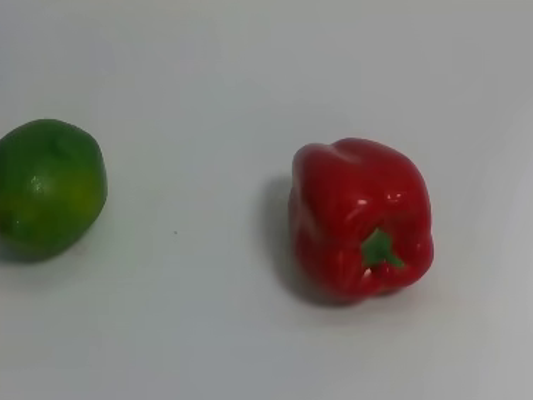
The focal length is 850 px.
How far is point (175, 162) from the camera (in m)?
0.533
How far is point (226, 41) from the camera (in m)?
0.610
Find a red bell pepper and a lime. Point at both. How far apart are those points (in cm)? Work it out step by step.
Red bell pepper: pixel (360, 207), depth ≈ 42.8 cm
Lime: pixel (41, 176), depth ≈ 44.3 cm
Offset across the image ≈ 16.4 cm
Depth offset = 44.3 - 42.8 = 1.5 cm
Total distance = √(offset across the image² + depth offset²) = √(16.4² + 1.5²) = 16.5 cm
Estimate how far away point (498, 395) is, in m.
0.429
